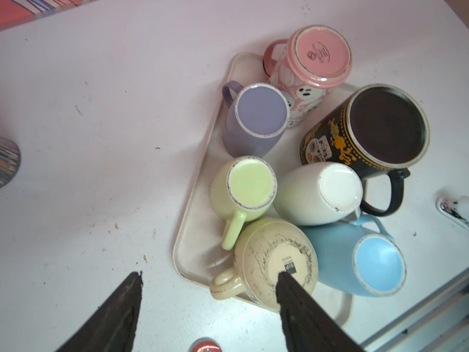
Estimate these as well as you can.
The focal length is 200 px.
**Question:** When a scanner sweeps this picture from top to bottom, does it reach the tan mug at (274, 248) earlier than the pale green mug at (243, 189)?
a. no
b. yes
**Answer:** a

**Question:** Is it true or false that the tan handle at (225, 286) lies on the side of the black mug at (374, 133) opposite the left?
a. true
b. false
**Answer:** b

**Question:** To shift the view from the black mug at (374, 133) toward the tan handle, should the camera pan left or right?
a. left
b. right
**Answer:** a

